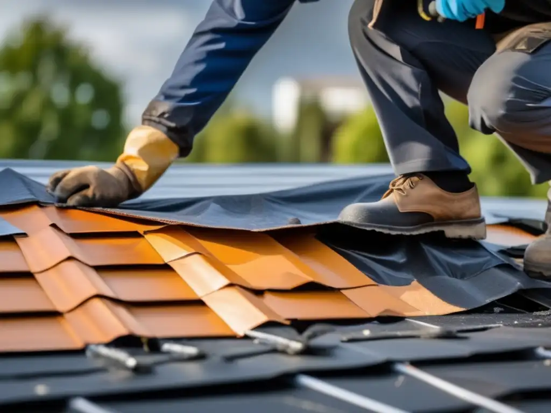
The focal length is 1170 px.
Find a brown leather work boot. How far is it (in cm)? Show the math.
Position in the image: (420, 209)
Edges: (344, 208), (480, 212)
Span in pixels = sqrt((480 - 344)^2 + (212 - 208)^2) = 136 px
Real span: about 26.7 cm
Depth = focal length * real span / span in pixels = 1170 * 26.7 / 136 = 229.7 cm
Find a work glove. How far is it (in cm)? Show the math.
Position in the image: (120, 176)
Edges: (56, 201), (176, 144)
Span in pixels = sqrt((176 - 56)^2 + (201 - 144)^2) = 133 px
Real span: about 26.2 cm
Depth = focal length * real span / span in pixels = 1170 * 26.2 / 133 = 230.5 cm
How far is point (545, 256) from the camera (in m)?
2.22
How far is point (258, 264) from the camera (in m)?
2.07
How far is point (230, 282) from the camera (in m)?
1.95
